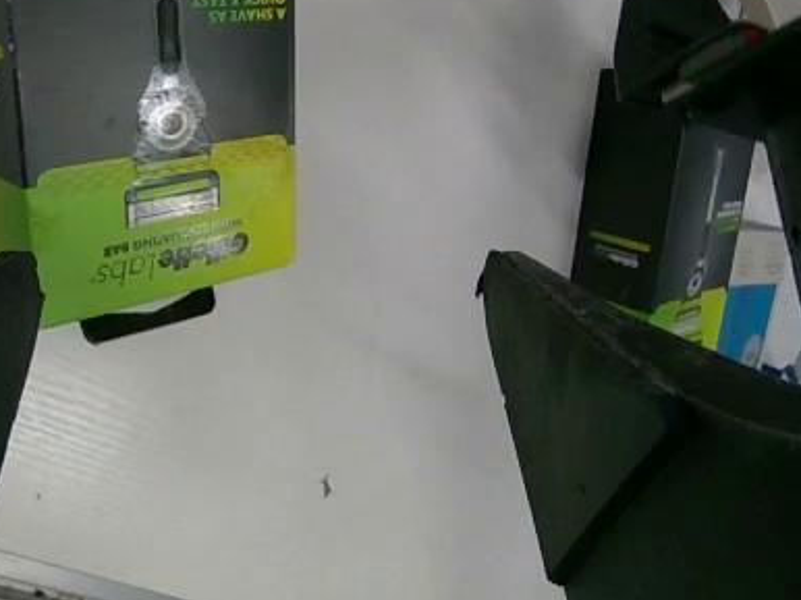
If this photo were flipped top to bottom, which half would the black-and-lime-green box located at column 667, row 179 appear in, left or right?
right
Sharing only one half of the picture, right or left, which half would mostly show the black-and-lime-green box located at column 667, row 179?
right
